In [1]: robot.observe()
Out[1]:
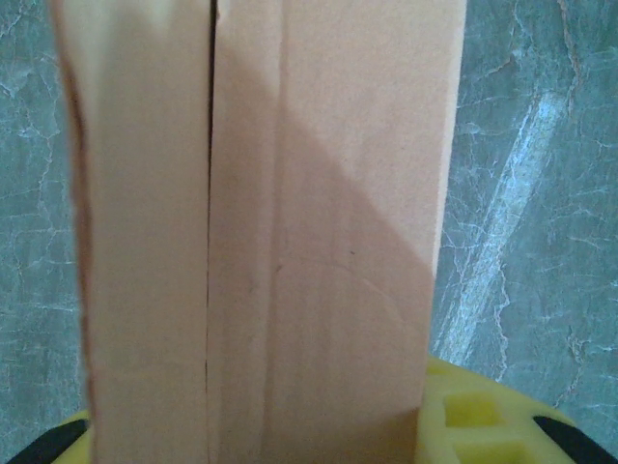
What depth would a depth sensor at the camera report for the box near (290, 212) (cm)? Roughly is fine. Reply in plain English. I'd say 6 centimetres.
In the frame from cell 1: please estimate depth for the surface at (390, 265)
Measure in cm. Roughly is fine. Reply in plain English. Roughly 6 centimetres.
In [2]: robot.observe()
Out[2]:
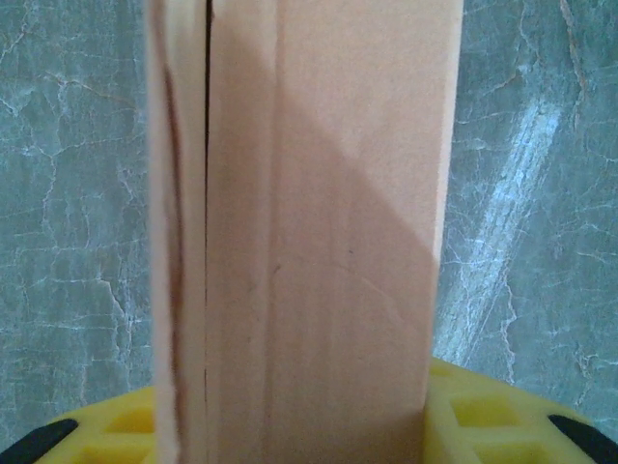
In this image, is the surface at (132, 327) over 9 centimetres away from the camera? Yes.
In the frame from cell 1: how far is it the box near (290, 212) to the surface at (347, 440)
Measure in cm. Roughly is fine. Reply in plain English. My estimate is 4 centimetres.
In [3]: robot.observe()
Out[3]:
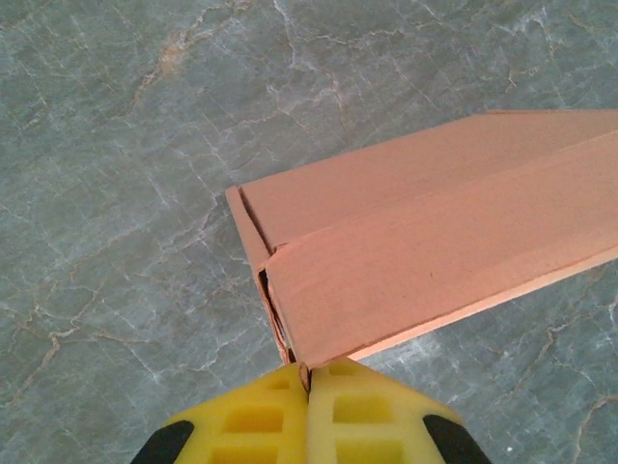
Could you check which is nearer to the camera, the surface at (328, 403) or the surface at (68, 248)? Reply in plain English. The surface at (328, 403) is closer to the camera.
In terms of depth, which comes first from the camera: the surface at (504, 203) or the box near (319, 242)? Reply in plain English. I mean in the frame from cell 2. The box near (319, 242), it seems.
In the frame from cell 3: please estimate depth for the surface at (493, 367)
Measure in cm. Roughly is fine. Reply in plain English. I'd say 24 centimetres.
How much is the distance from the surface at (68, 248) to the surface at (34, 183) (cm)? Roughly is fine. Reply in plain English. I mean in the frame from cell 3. It's about 4 centimetres.
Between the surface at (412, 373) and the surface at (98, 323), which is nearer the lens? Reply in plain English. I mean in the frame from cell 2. Closer: the surface at (412, 373)
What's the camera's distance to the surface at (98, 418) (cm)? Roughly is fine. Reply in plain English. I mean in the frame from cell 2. Its depth is about 6 centimetres.
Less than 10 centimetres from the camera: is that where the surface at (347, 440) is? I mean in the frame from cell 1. Yes.
